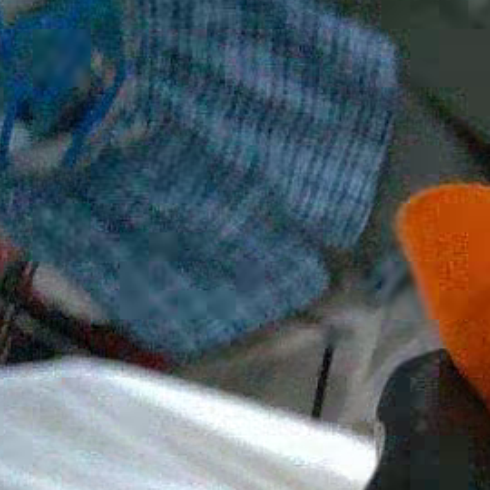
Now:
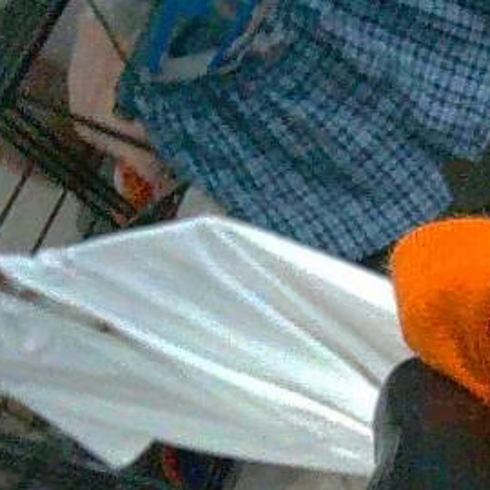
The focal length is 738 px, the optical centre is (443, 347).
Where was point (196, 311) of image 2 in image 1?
[66, 438]
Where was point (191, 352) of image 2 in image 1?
[62, 481]
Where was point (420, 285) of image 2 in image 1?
moved
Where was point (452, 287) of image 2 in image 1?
moved
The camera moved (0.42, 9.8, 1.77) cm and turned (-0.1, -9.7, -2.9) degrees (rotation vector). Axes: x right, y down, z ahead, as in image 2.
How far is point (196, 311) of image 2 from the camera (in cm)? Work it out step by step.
In image 1: (66, 438)
Lens distortion: small
With the camera's turn undone = (66, 438) rotated by (0.1, 9.7, 2.9) degrees = (209, 416)
Parallax in y = 416 - 311 = 105 px
Pixels from centre = 416 - 347 = 69 px
Depth = (focal length · move down - pixels from centre · move ahead) / parallax = (738 · 9.8 - 69 · 1.77) / 105 = (7232.4 - 122.13) / 105 = 7110.27 / 105 = 67.7 cm
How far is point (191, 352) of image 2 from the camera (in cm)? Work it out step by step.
In image 1: (62, 481)
Lens distortion: small
With the camera's turn undone = (62, 481) rotated by (0.1, 9.7, 2.9) degrees = (203, 455)
Parallax in y = 455 - 352 = 103 px
Pixels from centre = 455 - 347 = 108 px
Depth = (focal length · move down - pixels from centre · move ahead) / parallax = (738 · 9.8 - 108 · 1.77) / 103 = (7232.4 - 191.16) / 103 = 7041.24 / 103 = 68.4 cm
